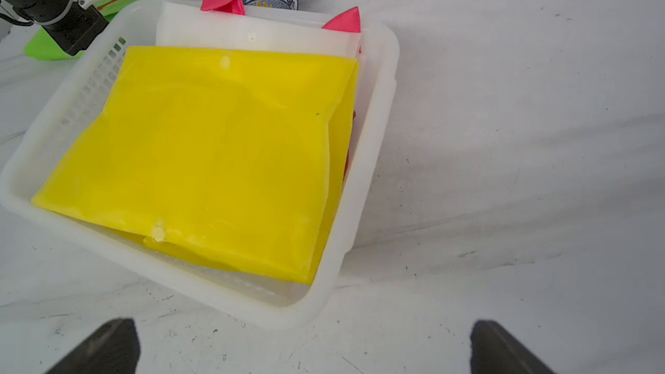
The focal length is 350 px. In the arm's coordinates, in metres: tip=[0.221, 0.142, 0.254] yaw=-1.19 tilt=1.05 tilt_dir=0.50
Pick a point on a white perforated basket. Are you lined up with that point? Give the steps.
White perforated basket: at (376, 130)
Spot straight below the gripper: (360, 368)
Error right in the image: about 0.032 m
Error up in the image: about 0.153 m
Image right, in the arm's axes = (cos(yaw), sin(yaw)) = (cos(-1.19), sin(-1.19)) = (0.372, -0.928)
Image up, in the arm's axes = (-sin(yaw), cos(yaw)) = (0.928, 0.372)
Move = error right * image right + error up * image up = 0.032 * (0.372, -0.928) + 0.153 * (0.928, 0.372) = (0.154, 0.027) m
New position = tip + move = (0.221, 0.142) + (0.154, 0.027) = (0.375, 0.169) m
Distance to move = sqrt(0.154^2 + 0.027^2) = 0.156 m
Lined up (within 0.02 m)? 0.156 >= 0.02, so no
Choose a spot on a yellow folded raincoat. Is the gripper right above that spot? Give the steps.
Yellow folded raincoat: at (204, 157)
Spot straight below the gripper: (360, 368)
Error right in the image: about -0.118 m
Error up in the image: about 0.145 m
Image right, in the arm's axes = (cos(yaw), sin(yaw)) = (cos(-1.19), sin(-1.19)) = (0.372, -0.928)
Image up, in the arm's axes = (-sin(yaw), cos(yaw)) = (0.928, 0.372)
Move = error right * image right + error up * image up = -0.118 * (0.372, -0.928) + 0.145 * (0.928, 0.372) = (0.091, 0.163) m
New position = tip + move = (0.221, 0.142) + (0.091, 0.163) = (0.312, 0.305) m
Distance to move = sqrt(0.091^2 + 0.163^2) = 0.187 m
Lined up (within 0.02 m)? 0.187 >= 0.02, so no
